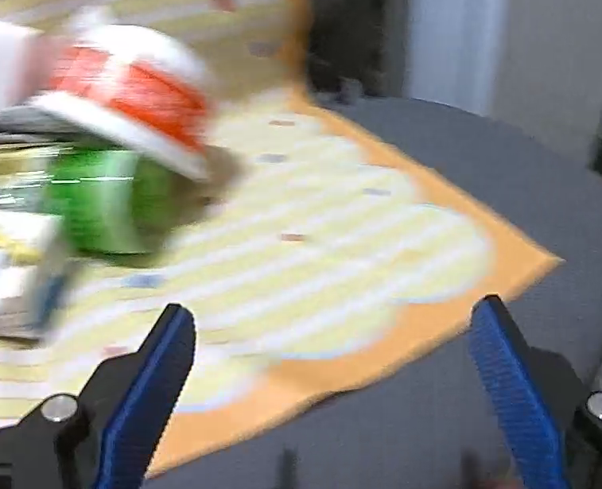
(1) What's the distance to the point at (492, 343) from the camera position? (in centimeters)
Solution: Around 10.1 cm
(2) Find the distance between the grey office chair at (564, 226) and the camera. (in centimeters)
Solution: Around 31.3 cm
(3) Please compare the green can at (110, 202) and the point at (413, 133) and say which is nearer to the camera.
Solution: The green can at (110, 202)
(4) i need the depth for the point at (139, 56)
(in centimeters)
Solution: Around 28.6 cm
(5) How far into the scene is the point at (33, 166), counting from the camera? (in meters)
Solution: Around 0.257 m
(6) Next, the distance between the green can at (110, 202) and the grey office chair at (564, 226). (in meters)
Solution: Around 0.299 m
